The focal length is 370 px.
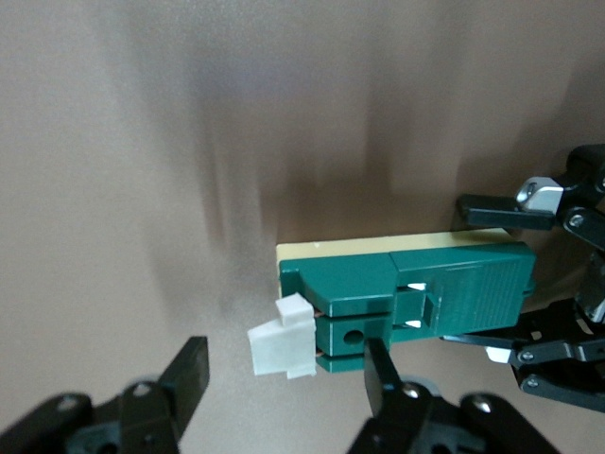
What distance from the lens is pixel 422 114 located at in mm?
161

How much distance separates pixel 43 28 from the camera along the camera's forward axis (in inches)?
5.26

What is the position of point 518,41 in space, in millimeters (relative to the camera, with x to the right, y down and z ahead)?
(89, -78, 151)

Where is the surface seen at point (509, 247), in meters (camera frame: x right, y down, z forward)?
(0.097, 0.009, 0.172)

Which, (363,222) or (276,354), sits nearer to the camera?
(276,354)

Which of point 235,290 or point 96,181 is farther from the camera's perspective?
point 235,290

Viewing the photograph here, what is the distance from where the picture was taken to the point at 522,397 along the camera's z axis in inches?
10.02

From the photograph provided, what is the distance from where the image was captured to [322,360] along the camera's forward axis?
159 mm

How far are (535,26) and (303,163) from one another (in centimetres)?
11.1

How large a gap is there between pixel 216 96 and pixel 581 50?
0.156 m

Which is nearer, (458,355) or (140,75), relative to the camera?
(140,75)

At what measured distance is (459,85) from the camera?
0.514 feet

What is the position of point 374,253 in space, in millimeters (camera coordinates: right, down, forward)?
(32, 11, 170)

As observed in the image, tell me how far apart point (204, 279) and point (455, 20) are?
0.161 metres

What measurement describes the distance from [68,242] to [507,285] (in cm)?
20.8

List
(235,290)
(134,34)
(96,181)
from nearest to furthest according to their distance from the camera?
(134,34) < (96,181) < (235,290)

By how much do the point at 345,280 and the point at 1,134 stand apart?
153 millimetres

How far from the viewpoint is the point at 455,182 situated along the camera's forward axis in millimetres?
177

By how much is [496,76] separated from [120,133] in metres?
0.162

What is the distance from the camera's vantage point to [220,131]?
0.155 meters

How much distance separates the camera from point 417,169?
0.563 feet

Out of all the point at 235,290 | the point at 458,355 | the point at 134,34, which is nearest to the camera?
the point at 134,34

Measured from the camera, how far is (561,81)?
0.527 ft
